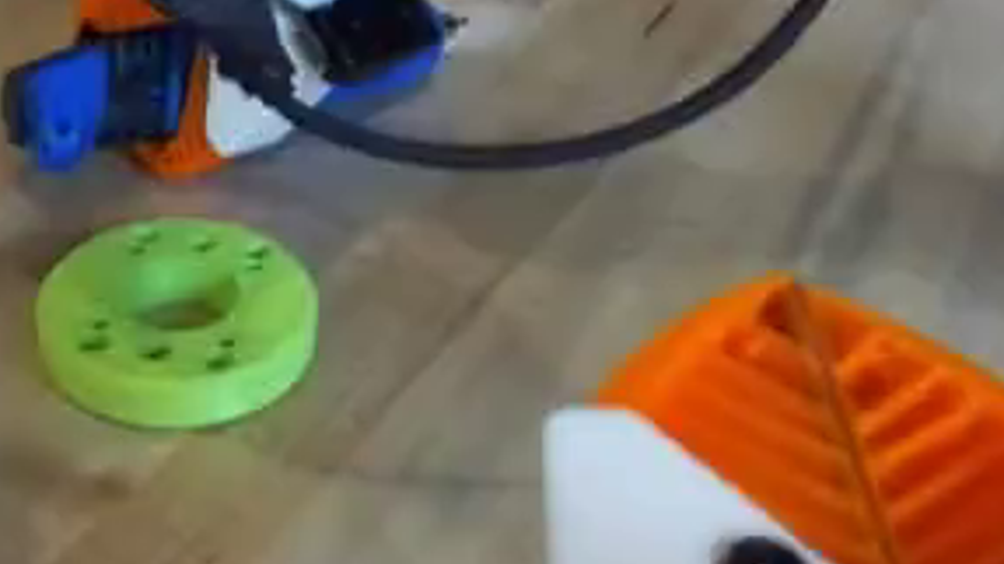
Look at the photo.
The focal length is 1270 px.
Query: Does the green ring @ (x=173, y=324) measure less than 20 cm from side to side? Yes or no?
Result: Yes
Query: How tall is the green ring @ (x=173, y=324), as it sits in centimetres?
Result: 2.1 cm
